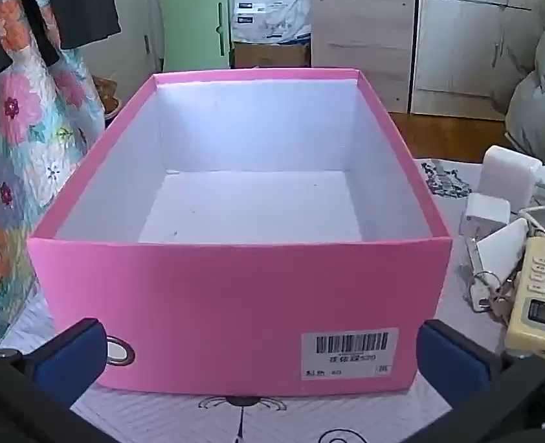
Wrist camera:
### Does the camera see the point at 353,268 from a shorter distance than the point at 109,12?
Yes

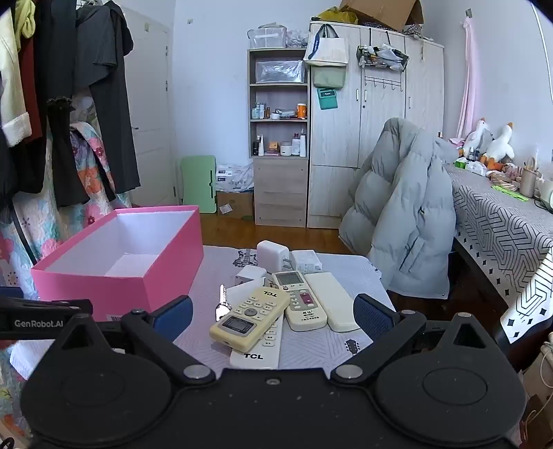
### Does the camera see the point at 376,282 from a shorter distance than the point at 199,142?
Yes

